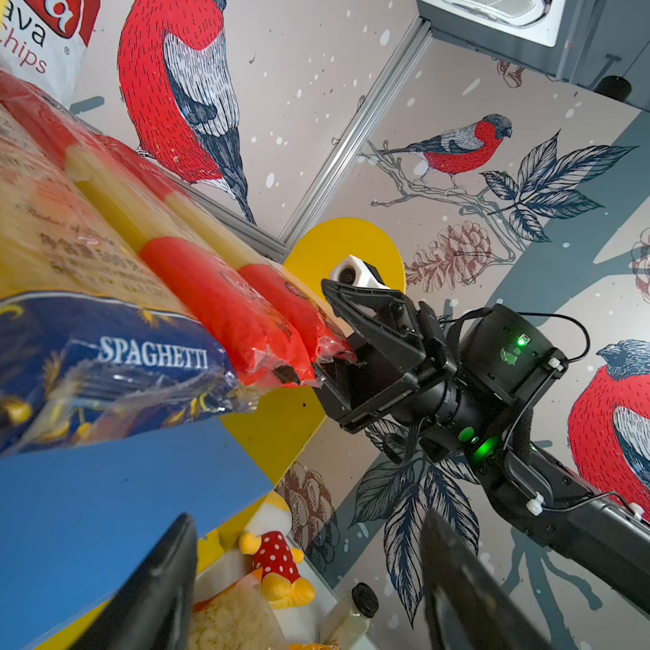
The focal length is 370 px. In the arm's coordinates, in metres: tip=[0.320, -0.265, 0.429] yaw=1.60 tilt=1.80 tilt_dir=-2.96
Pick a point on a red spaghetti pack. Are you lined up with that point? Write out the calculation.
Red spaghetti pack: pixel (256, 335)
Spot straight below the gripper: below the picture
Error right in the picture ≈ -0.033 m
Error up in the picture ≈ 0.057 m
Picture right, in the arm's axes = (cos(yaw), sin(yaw)) = (cos(1.60), sin(1.60)) = (-0.029, 1.000)
Picture up, in the arm's axes = (-sin(yaw), cos(yaw)) = (-1.000, -0.029)
Move = error right · picture right + error up · picture up = -0.033 · (-0.029, 1.000) + 0.057 · (-1.000, -0.029) = (-0.056, -0.035) m
Goal = tip + move = (0.320, -0.265) + (-0.056, -0.035) = (0.264, -0.300) m
Length of the move = √((-0.056)² + (-0.035)²) = 0.066 m
Lined up (within 0.02 m)? 0.066 ≥ 0.02, so no
